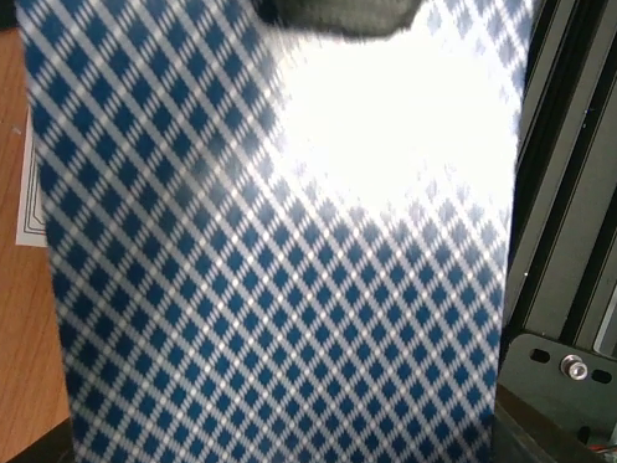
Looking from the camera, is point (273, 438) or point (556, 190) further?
point (556, 190)

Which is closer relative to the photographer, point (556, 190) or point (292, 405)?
point (292, 405)

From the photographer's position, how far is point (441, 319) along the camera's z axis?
71mm

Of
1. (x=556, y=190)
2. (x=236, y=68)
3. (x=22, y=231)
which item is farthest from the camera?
(x=556, y=190)

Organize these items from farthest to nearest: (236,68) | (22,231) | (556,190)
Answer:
1. (556,190)
2. (22,231)
3. (236,68)

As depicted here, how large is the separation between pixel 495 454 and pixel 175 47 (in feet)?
0.243

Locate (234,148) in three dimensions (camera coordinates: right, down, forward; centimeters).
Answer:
(-0.9, -1.1, 6.1)

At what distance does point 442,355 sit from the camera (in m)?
0.072

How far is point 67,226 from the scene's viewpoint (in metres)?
0.059

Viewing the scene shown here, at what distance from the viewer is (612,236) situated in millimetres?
254

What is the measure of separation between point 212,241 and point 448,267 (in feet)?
0.110

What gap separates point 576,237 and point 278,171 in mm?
240

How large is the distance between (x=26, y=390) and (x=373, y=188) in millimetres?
248

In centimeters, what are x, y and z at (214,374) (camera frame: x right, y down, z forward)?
(-1.3, 2.0, 6.7)

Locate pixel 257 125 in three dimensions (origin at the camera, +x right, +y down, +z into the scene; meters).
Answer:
(-0.006, -0.013, 0.061)

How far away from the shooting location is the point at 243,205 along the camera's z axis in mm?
64

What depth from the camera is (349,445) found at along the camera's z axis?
0.208 ft

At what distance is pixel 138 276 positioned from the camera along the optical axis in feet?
0.204

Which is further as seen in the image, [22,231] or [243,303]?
[22,231]

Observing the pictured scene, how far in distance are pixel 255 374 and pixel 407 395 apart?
0.075ft

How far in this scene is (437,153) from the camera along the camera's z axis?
0.065m

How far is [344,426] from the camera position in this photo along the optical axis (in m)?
0.072

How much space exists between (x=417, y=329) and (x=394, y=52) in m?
0.038
